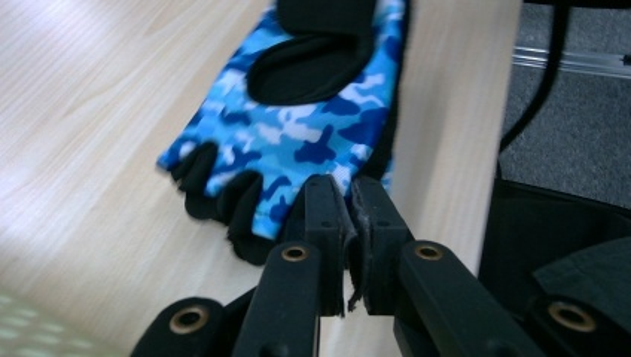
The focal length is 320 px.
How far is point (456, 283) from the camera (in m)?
0.060
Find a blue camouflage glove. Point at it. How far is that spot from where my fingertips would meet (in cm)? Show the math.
Where the fingertips would meet: pixel (343, 200), depth ≈ 11.4 cm
Blue camouflage glove: pixel (319, 75), depth ≈ 12.0 cm
Ahead = object depth − fingertip depth = 12.0 − 11.4 = 0.6 cm
Right of the fingertips ≈ -0.8 cm
Down from the fingertips ≈ -4.6 cm
Total distance = √(ahead² + right² + down²) = √(0.6² + (-0.8)² + (-4.6)²) = 4.7 cm
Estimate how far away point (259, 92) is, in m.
0.123
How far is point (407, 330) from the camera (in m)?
0.070
